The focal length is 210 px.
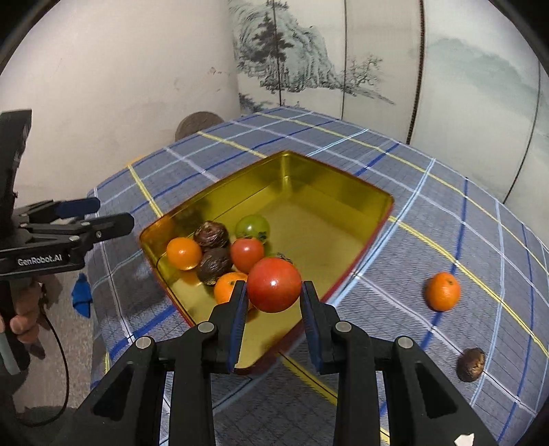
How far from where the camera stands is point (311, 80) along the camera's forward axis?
1.021m

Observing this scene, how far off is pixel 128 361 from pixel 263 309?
0.241ft

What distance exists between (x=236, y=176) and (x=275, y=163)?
69 mm

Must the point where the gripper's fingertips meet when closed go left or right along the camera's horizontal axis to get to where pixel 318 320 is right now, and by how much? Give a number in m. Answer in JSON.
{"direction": "right", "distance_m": 0.018}

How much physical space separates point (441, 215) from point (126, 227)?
0.406 m

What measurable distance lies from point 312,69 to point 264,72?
1.417 ft

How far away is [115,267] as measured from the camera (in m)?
0.222

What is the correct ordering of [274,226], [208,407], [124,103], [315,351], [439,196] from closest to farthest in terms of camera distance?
[208,407]
[315,351]
[274,226]
[439,196]
[124,103]

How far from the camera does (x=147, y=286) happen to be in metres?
0.204

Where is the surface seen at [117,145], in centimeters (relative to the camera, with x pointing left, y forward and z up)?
(117.1, 116.6, 66.0)

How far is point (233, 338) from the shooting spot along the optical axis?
75 millimetres

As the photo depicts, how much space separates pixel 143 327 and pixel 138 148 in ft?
5.359

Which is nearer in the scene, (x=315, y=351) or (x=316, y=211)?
(x=315, y=351)

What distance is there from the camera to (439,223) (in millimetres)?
247

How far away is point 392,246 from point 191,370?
24.5 cm

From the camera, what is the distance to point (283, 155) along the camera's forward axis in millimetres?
293

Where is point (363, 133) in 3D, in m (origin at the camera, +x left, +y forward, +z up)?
(-0.243, 0.484, 0.266)

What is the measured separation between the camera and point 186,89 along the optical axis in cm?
128.5

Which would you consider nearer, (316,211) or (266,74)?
(316,211)

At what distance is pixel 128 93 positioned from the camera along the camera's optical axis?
39.26 inches

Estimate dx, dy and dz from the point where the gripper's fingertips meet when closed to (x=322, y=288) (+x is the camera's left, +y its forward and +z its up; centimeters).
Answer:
(-4.7, 6.8, -1.8)

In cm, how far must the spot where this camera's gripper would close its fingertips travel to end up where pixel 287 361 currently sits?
7.4

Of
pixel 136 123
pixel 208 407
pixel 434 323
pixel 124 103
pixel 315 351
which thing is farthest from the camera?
pixel 136 123

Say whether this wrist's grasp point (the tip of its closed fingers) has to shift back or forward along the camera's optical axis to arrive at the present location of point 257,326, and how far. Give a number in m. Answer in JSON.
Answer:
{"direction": "forward", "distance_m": 0.044}

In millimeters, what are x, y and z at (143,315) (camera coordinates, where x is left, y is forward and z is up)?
(135, 179, -87)

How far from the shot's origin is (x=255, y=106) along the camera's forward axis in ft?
4.935

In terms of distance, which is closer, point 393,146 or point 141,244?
point 141,244
